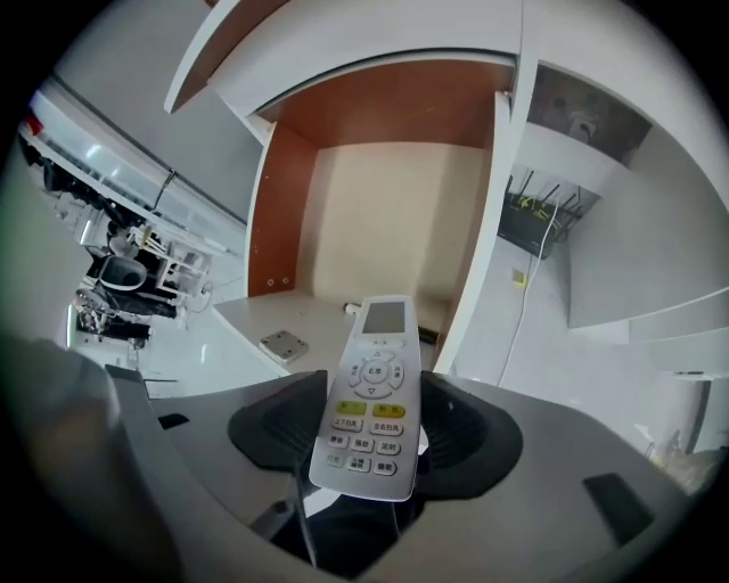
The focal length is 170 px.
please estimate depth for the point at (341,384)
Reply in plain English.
From where the picture was taken, the point at (341,384) is about 9.2 cm away.
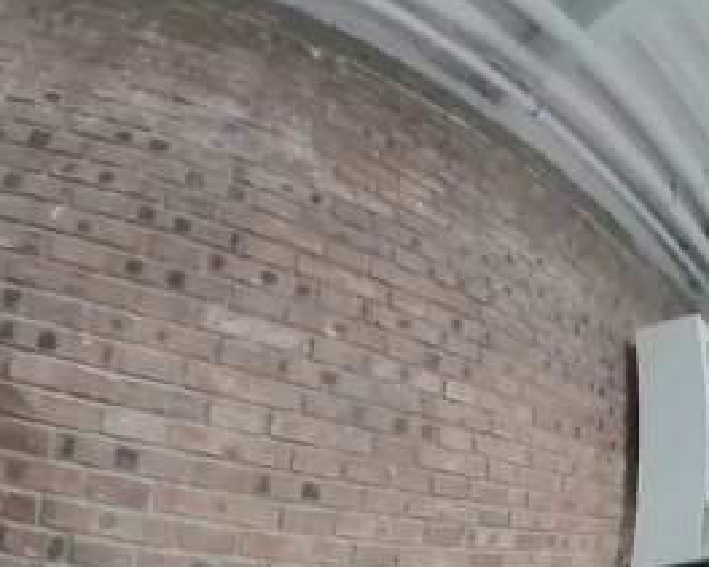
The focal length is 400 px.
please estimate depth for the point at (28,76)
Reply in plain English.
From where the picture was taken, the point at (28,76) is about 72.2 cm away.
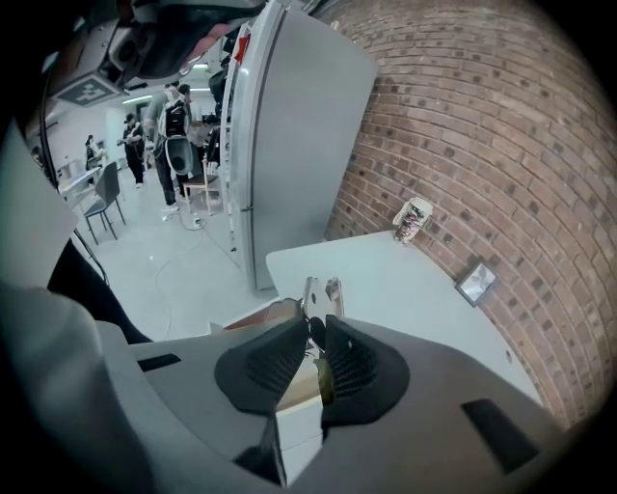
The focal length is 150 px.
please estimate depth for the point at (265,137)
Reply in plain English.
From where the picture was taken, the point at (265,137) is about 43.7 cm away.
